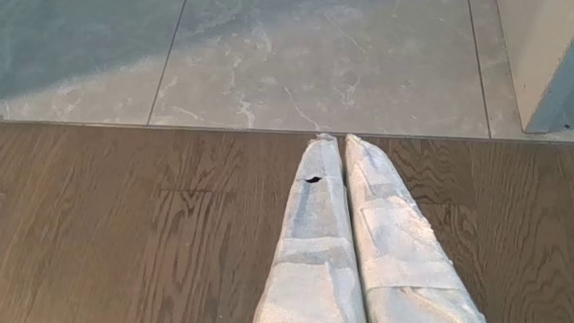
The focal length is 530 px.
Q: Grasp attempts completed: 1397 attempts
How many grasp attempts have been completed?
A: 1397 grasp attempts have been completed.
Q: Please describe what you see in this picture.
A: Two gripper fingers wrapped in worn, pale tape or cloth point forward over a brown wood floor. Beyond the wood is an area of grey tiles with light veins, and part of a pale upright surface shows at the upper right.
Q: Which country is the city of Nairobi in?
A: Kenya.
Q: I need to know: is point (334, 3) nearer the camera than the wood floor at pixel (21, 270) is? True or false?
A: False.
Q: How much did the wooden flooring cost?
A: Can't tell from the photo.
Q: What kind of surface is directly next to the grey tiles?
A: The brown wood floor.
